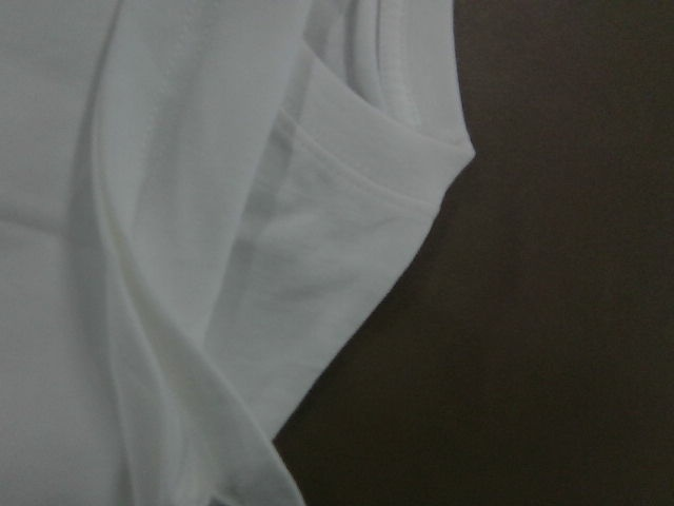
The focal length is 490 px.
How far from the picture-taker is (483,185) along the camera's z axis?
6.73 inches

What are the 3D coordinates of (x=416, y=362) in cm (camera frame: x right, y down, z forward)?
(2.6, 3.7, 16.2)

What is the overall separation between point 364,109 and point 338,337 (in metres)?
0.073

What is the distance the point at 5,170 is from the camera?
0.127m

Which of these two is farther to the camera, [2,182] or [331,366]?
[331,366]

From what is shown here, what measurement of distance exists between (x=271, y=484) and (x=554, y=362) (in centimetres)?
10.8

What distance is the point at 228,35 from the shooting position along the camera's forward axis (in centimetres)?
14.4

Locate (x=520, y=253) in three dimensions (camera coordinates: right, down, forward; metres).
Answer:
(0.065, 0.001, 0.174)

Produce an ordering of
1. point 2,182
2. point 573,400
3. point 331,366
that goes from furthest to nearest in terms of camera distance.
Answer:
point 573,400, point 331,366, point 2,182

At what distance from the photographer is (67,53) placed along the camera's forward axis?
0.432 ft

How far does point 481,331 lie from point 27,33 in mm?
163

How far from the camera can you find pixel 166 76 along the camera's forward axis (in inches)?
5.46

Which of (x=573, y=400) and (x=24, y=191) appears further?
(x=573, y=400)

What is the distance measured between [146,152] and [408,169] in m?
0.080

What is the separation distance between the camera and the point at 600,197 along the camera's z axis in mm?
184

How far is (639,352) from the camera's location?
188mm

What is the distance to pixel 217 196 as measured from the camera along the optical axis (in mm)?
142

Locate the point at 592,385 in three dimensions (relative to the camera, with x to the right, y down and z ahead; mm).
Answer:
(95, 50, 182)

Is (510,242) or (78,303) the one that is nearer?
(78,303)

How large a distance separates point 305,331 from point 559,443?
105 millimetres

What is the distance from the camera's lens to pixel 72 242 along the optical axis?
131 millimetres

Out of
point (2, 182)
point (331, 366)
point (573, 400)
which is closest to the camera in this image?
point (2, 182)

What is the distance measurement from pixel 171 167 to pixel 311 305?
5.8 centimetres
